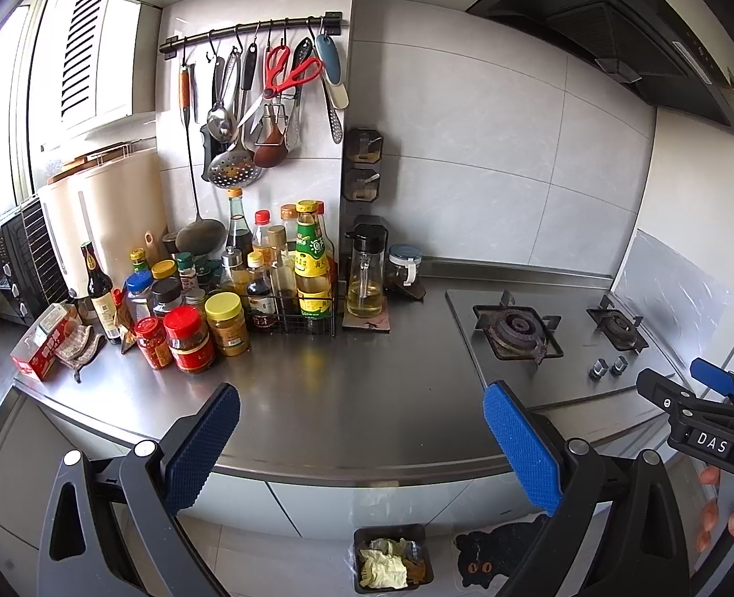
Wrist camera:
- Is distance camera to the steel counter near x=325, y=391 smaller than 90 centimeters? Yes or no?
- yes
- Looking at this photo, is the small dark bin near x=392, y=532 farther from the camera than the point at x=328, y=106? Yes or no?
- yes
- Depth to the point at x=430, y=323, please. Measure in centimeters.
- about 67.8 centimeters
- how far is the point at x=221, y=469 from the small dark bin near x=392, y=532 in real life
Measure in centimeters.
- about 57.9 centimeters
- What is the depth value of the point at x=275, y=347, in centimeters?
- about 57.6 centimeters
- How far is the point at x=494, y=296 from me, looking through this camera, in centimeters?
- about 77.9 centimeters
